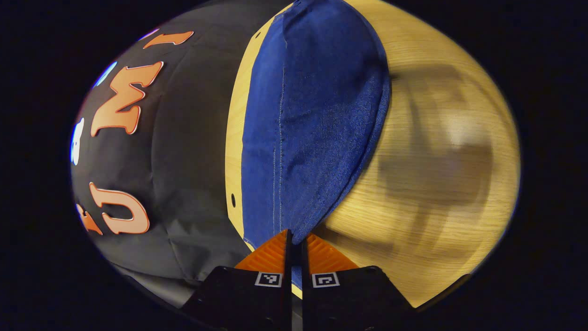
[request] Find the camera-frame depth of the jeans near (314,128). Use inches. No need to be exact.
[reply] Estimated at 7in.
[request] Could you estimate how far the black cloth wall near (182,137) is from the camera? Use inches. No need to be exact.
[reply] The black cloth wall near (182,137) sits about 21in away.
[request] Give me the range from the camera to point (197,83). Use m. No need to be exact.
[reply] Depth: 0.51m.
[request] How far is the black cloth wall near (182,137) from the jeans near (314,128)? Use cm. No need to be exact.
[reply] Close to 63cm.
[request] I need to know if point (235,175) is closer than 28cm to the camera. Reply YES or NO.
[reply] NO
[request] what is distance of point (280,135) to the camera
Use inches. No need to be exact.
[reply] Approximately 9in.
